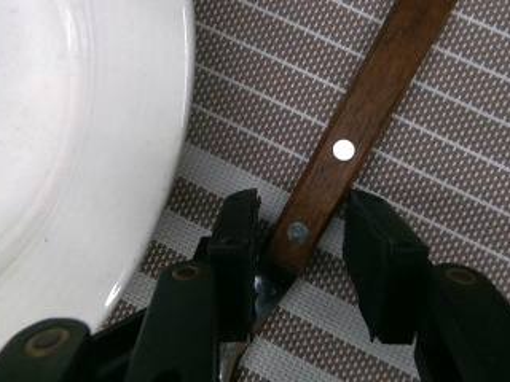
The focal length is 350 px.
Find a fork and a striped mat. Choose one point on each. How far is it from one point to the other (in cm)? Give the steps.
Fork: pixel (353, 120), depth ≈ 9.8 cm
Striped mat: pixel (490, 159), depth ≈ 11.3 cm
Gap in the image plane ≈ 5.0 cm
Depth gap = 11.3 - 9.8 = 1.5 cm
Distance = √(gap in the image plane² + depth gap²) = √(5.0² + 1.5²) = 5.2 cm
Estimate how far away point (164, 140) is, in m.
0.085
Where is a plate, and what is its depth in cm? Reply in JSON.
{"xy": [32, 159], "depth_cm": 11.5}
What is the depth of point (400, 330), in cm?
6.9
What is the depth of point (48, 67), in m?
0.114
